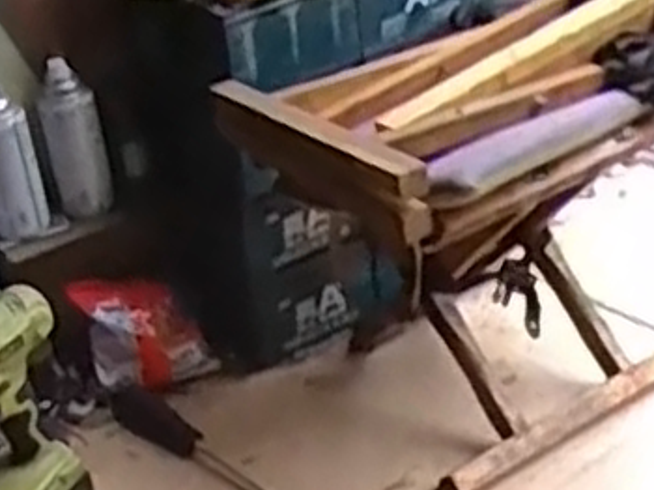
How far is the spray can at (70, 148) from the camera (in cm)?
134.3
